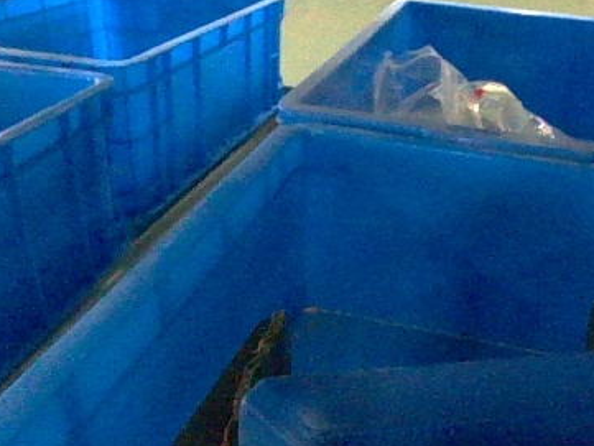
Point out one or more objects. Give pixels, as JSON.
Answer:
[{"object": "clear plastic bag", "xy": [438, 86]}]

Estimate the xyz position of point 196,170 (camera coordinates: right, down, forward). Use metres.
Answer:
(-0.112, -0.061, 0.767)

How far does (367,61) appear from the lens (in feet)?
2.312

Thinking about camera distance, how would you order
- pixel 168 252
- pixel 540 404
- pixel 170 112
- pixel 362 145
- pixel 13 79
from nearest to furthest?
pixel 540 404
pixel 168 252
pixel 362 145
pixel 13 79
pixel 170 112

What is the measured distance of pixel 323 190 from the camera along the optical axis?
487 mm

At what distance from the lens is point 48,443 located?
25.3 centimetres

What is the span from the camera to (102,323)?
282mm

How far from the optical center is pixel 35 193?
1.628 ft

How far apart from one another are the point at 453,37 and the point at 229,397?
861 millimetres

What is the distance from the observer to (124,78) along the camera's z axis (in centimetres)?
60.2

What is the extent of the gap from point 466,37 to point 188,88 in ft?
1.262

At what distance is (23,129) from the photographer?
0.470 metres

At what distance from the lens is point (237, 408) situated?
7.3 centimetres

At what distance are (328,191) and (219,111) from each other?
349mm

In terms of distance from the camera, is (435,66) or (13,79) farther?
(435,66)

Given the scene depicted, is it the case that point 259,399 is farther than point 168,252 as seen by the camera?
No

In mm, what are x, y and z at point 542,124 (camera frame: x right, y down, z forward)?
(300, -122, 780)

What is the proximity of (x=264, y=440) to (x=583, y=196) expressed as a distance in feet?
1.356
